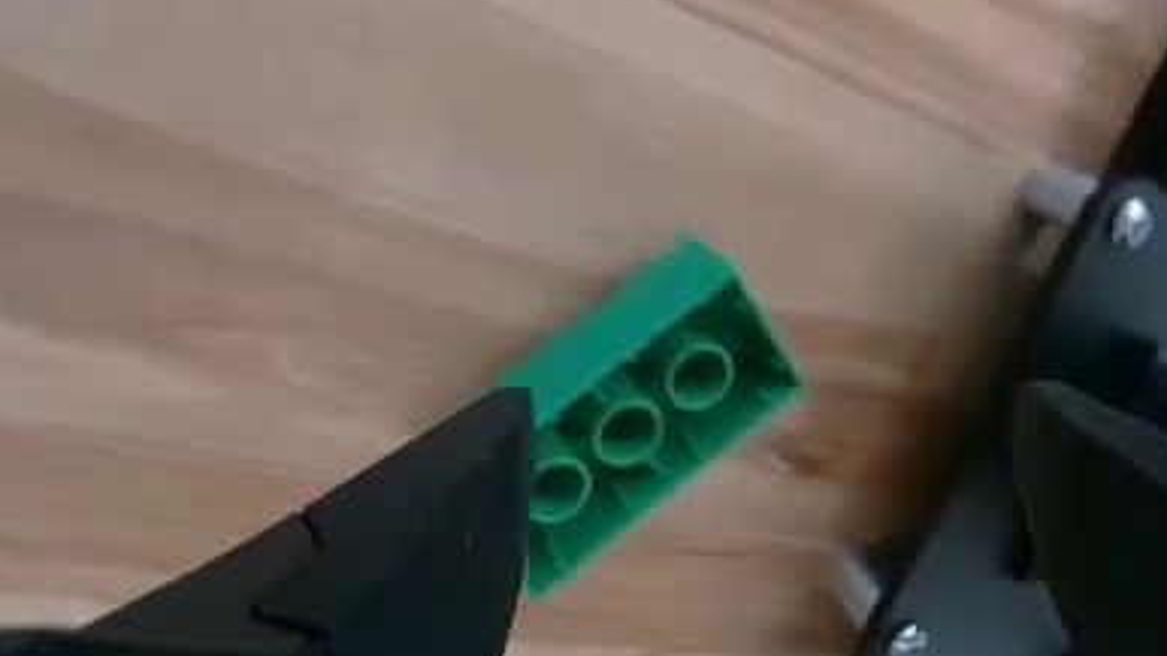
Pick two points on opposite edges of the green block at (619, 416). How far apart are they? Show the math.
True span ≈ 4.1 cm
Edges: (555, 336), (679, 489)
Span in pixels = √((679 - 555)² + (489 - 336)²) = 197 px
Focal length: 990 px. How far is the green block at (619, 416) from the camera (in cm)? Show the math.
Depth = focal length · true span / span in pixels = 990 · 4.1 / 197 = 20.6 cm
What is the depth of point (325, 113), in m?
0.16
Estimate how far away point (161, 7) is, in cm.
14.6
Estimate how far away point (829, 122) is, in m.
0.20
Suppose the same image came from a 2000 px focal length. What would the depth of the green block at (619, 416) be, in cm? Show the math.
Depth = focal length · true span / span in pixels = 2000 · 4.1 / 197 = 41.6 cm
